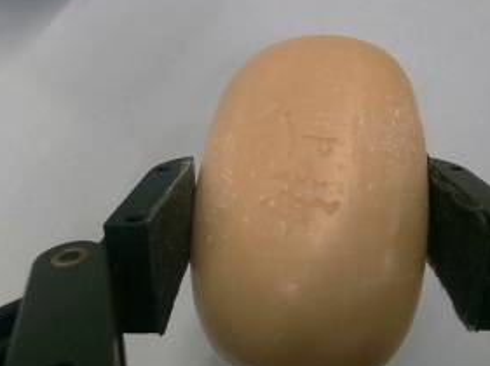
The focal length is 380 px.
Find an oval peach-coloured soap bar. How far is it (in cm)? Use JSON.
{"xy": [309, 211], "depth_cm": 8.1}
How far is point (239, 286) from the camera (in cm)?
8.1
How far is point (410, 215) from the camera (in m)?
0.086
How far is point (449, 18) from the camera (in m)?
0.175
